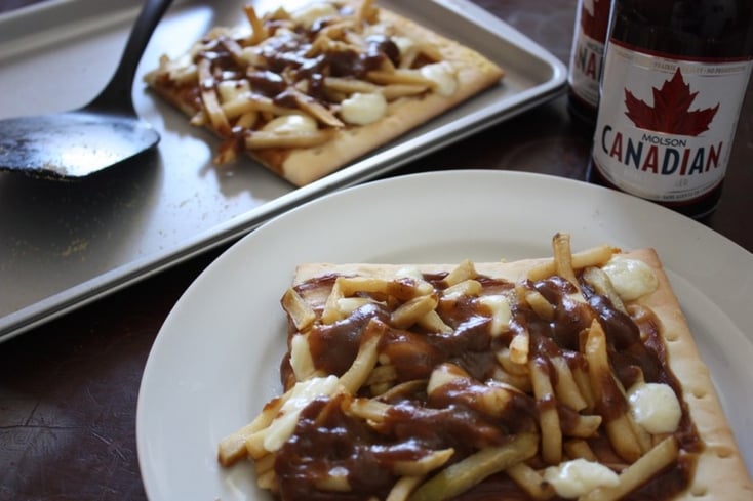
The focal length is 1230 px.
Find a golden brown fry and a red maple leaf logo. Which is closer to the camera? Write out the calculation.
Golden brown fry: pixel (609, 395), depth: about 46.1 cm
Red maple leaf logo: pixel (670, 110), depth: about 54.7 cm
Depths: 46.1 < 54.7
Closer to the camera: golden brown fry
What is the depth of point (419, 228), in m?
0.574
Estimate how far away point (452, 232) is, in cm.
57.4
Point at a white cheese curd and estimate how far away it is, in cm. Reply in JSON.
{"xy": [579, 477], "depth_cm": 43.9}
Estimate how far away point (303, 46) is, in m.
0.728
